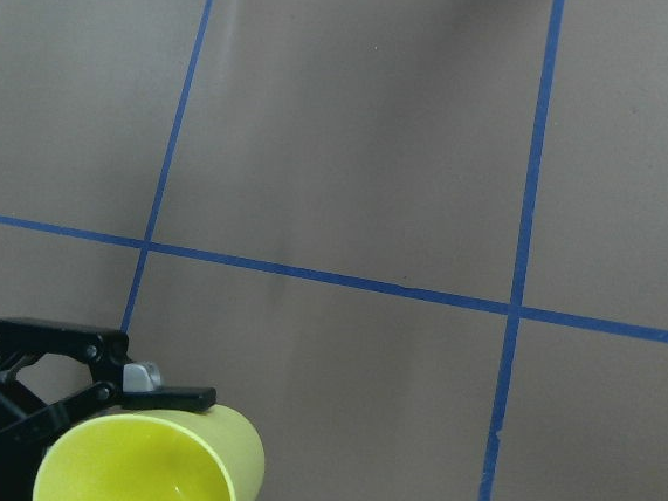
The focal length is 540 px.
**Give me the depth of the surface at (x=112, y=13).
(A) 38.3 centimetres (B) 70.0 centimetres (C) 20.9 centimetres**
(B)

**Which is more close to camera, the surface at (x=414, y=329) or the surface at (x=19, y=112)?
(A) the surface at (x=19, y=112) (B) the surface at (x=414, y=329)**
(B)

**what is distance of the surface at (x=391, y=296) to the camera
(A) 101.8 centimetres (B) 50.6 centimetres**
(B)

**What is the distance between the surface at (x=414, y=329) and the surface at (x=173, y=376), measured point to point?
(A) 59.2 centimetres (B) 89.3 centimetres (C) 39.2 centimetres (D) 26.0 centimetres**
(D)

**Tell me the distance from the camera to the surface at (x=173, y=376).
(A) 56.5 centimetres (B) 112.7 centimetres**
(A)

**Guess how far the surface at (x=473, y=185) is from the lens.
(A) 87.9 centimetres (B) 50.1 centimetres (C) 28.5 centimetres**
(B)

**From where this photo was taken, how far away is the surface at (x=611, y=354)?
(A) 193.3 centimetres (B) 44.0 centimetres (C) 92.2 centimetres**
(B)

